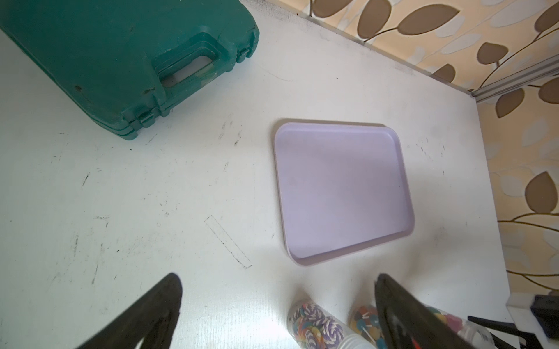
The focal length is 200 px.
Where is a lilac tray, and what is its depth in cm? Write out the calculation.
Position in the image: (342, 181)
Edge pixels: (331, 124), (353, 251)
Apparent size = √((353 − 331)² + (251 − 124)²) = 129 px
True size ≈ 22.4 cm
Distance from the camera = focal length × true size / apparent size = 200 × 22.4 / 129 = 34.7 cm
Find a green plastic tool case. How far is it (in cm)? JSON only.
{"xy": [107, 47], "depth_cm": 20.6}
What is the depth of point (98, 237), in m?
0.222
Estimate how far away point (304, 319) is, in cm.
26.5
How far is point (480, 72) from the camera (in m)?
0.595
